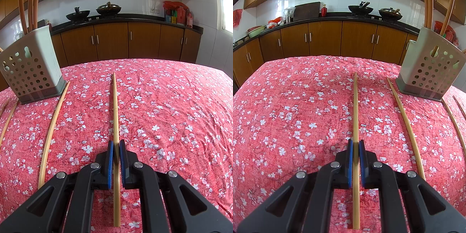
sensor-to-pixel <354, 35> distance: 977 mm
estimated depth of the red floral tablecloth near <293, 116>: 151 mm
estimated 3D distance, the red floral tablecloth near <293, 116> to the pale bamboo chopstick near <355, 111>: 96 mm
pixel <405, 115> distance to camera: 163 mm
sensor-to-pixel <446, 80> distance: 160 mm
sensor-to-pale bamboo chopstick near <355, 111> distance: 162 mm
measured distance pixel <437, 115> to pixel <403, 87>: 95 mm
